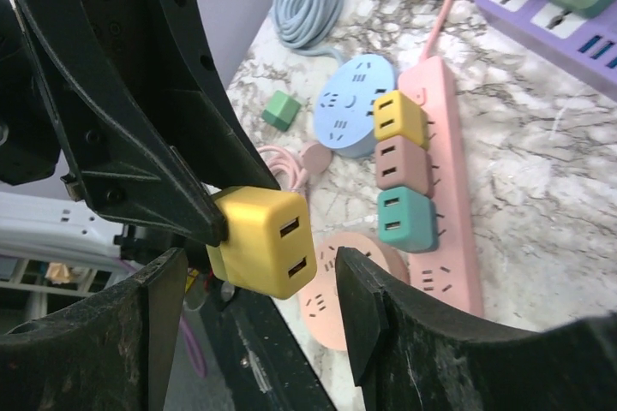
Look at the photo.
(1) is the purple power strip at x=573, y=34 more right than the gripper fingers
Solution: yes
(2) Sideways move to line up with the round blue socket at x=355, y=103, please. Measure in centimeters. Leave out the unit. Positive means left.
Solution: -8.9
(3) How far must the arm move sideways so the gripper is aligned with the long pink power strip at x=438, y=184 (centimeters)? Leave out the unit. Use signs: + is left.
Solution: -13.5
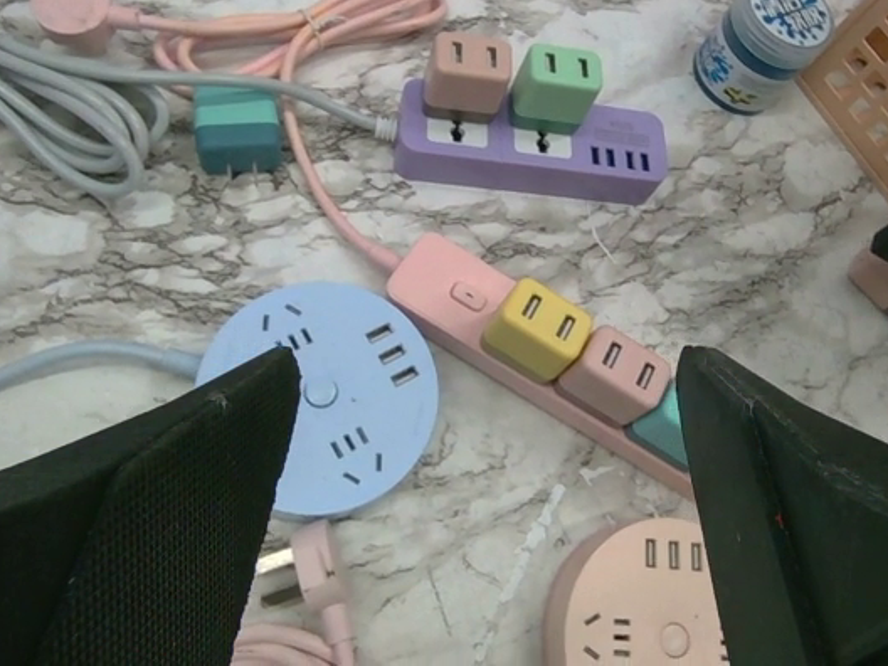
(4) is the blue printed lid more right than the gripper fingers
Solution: yes
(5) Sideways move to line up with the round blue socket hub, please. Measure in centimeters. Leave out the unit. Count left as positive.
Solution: +8.1
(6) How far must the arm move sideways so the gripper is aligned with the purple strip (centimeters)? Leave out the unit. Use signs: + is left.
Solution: -1.4
